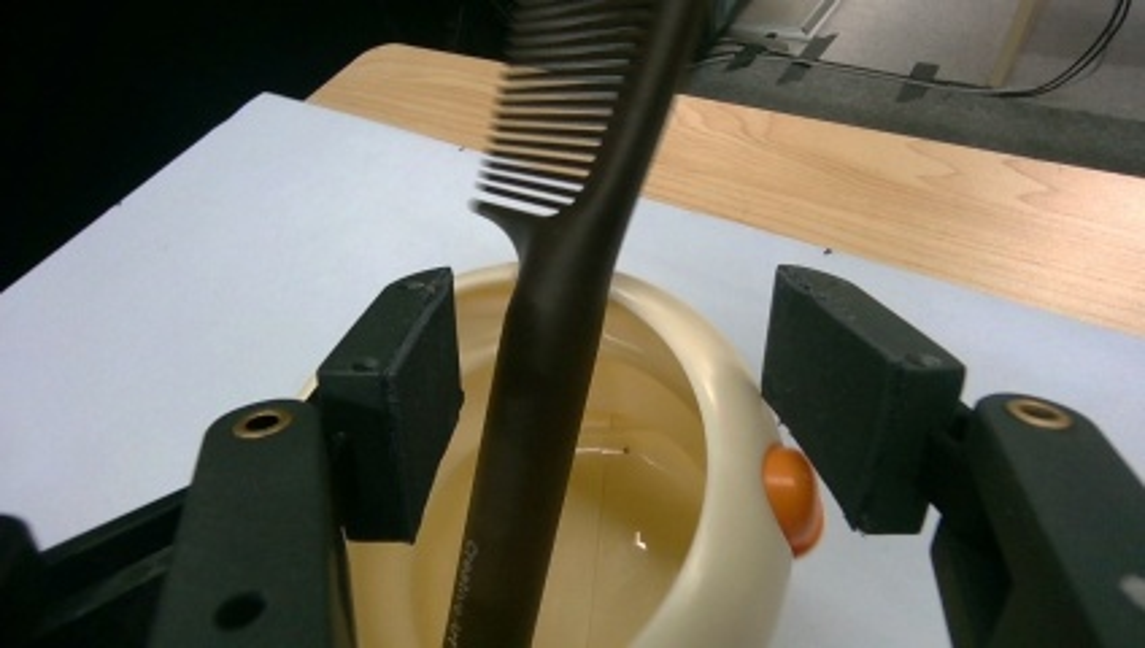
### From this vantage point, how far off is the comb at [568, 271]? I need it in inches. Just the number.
3.5

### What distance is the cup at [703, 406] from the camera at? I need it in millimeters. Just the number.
101

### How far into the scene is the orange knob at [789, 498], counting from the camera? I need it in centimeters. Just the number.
9.4

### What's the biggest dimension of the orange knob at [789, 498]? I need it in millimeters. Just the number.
18

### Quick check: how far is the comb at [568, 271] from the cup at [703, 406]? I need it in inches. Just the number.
1.4

